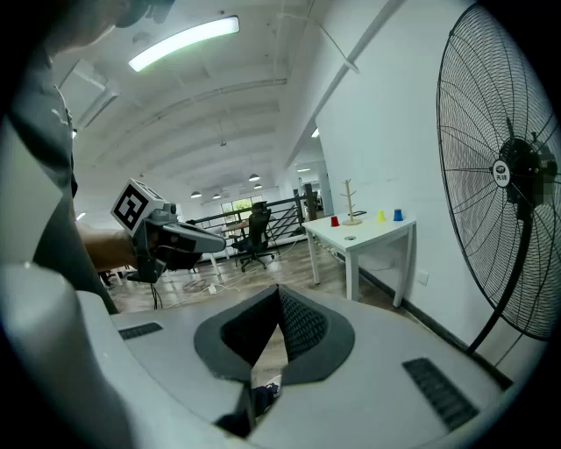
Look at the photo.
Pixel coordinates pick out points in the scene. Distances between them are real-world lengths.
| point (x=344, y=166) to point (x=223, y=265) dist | 9 ft |
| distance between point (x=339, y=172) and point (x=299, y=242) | 6 ft |
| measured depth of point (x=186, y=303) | 5 ft |
